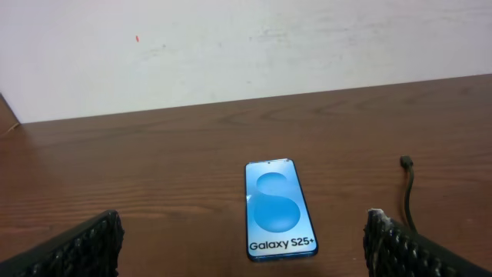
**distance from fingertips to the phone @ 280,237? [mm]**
Around 191 mm, I'd say.

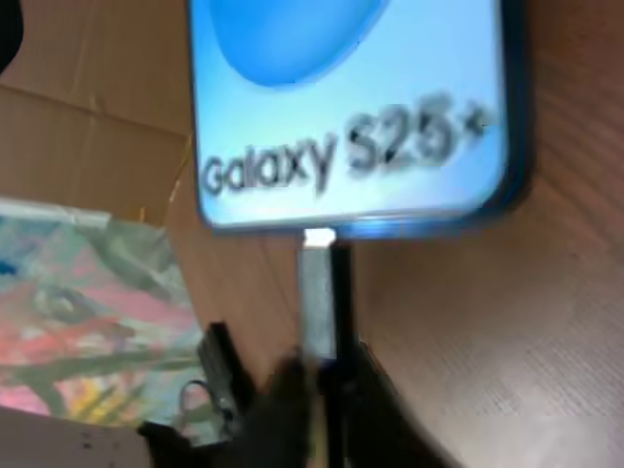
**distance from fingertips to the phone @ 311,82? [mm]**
Around 65 mm, I'd say.

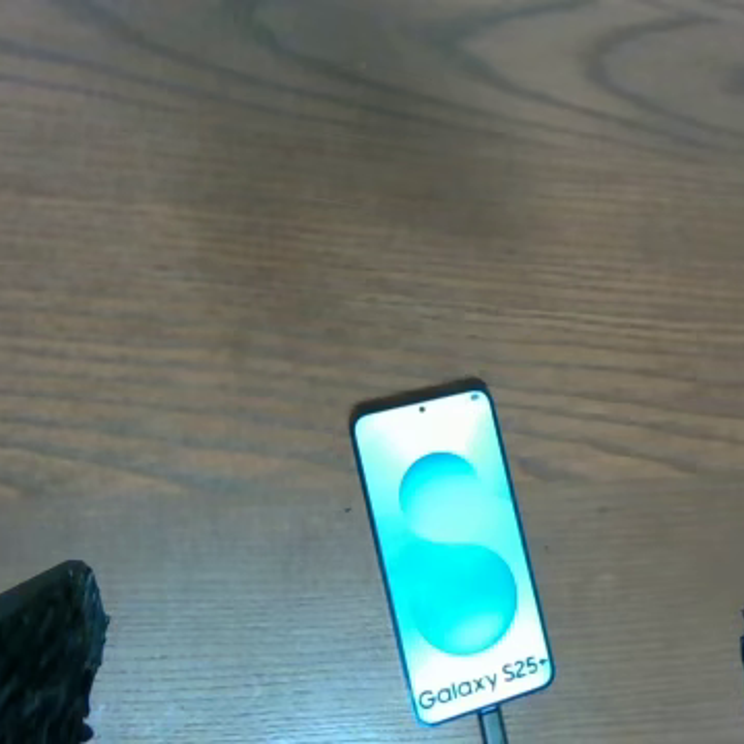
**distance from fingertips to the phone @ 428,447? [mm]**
Around 244 mm, I'd say.

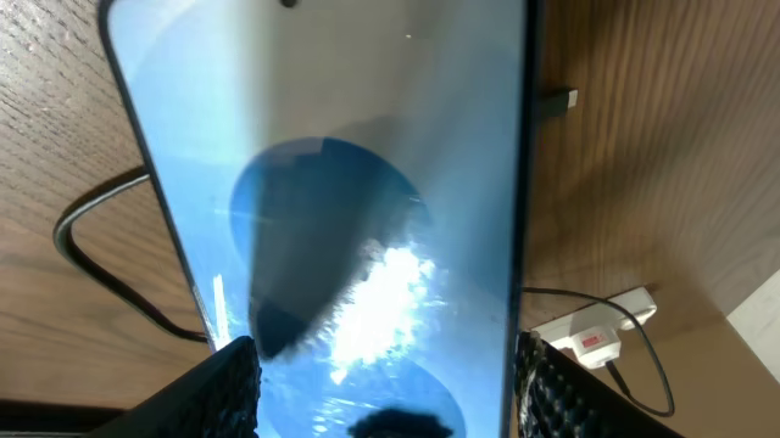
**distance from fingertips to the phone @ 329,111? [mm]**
Around 61 mm, I'd say.

